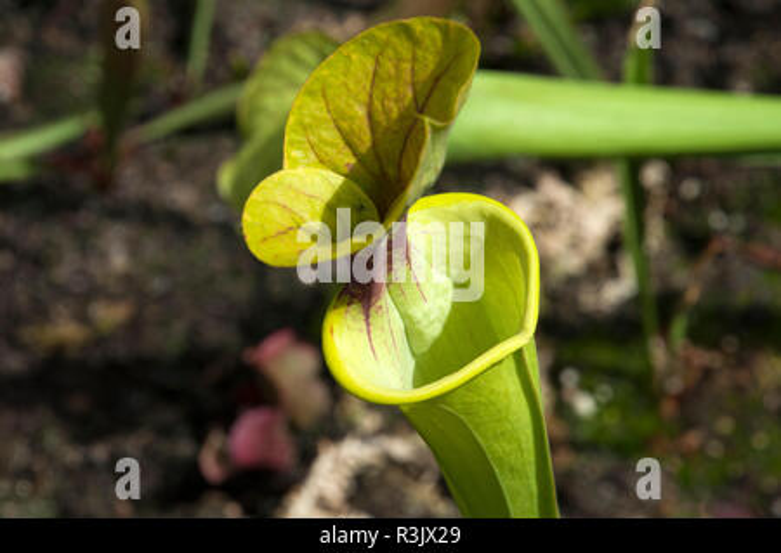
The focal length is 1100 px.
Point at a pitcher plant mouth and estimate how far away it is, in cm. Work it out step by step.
Pixel: (465, 366)
Opposite edges: (339, 382), (535, 248)
Size in pixels = √((535 − 339)² + (382 − 248)²) = 237 px
Physical size ≈ 7.0 cm
Distance = focal length × physical size / size in pixels = 1100 × 7.0 / 237 = 32.5 cm
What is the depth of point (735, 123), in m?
0.399
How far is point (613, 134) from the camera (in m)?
0.397
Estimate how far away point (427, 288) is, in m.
0.356
